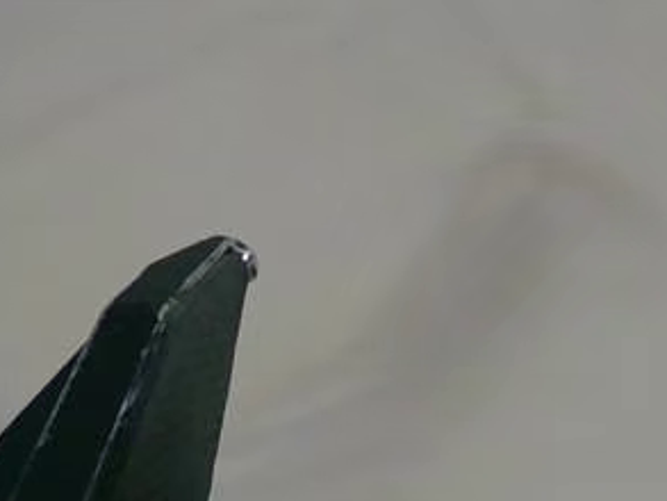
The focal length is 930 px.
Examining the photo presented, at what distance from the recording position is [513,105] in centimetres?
59.3

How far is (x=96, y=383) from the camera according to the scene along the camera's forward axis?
3.24 inches

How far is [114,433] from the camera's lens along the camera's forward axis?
0.078 meters

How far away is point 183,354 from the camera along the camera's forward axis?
90mm

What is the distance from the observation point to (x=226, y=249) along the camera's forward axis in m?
0.109

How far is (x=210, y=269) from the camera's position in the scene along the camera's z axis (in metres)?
0.102

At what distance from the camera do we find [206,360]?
9.8 centimetres

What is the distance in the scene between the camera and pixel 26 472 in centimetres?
7.6

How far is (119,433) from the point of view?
0.257 feet
